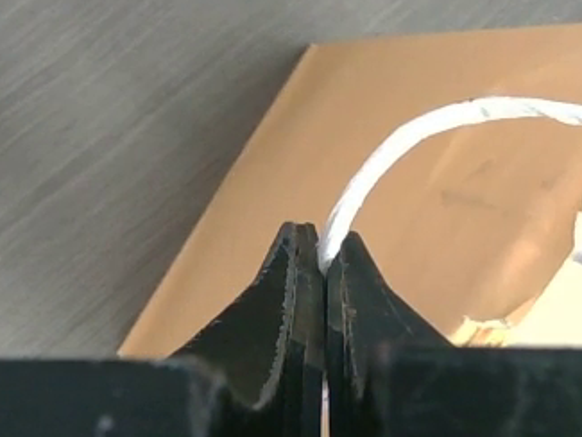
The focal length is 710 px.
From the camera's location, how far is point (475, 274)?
195mm

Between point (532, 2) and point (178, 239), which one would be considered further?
point (532, 2)

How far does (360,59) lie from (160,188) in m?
0.14

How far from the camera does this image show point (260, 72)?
1.323ft

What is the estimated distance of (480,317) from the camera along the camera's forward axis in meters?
0.19

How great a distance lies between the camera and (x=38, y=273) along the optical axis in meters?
0.39

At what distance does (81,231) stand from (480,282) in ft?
0.84

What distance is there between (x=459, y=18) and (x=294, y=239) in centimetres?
35.3

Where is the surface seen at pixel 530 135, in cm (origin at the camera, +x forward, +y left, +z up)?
(20.7, -7.3, 2.5)

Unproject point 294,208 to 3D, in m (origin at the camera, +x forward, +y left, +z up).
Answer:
(0.317, -0.002, 0.005)

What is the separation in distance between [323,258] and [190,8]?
11.61 inches

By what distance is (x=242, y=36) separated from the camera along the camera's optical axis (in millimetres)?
395

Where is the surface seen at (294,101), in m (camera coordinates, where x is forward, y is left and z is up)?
(0.384, -0.002, 0.065)

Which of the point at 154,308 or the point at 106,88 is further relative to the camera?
the point at 154,308

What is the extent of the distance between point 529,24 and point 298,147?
21.3 centimetres

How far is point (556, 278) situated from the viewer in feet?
0.59

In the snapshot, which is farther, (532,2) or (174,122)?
(532,2)

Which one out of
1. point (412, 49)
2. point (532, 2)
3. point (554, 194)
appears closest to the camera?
point (554, 194)

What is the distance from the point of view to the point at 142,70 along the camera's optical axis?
38.1 cm

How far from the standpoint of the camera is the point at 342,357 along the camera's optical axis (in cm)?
8.1

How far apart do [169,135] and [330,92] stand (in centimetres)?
9.8

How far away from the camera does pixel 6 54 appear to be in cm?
35.7

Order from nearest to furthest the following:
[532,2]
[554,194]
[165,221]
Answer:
[554,194] → [165,221] → [532,2]
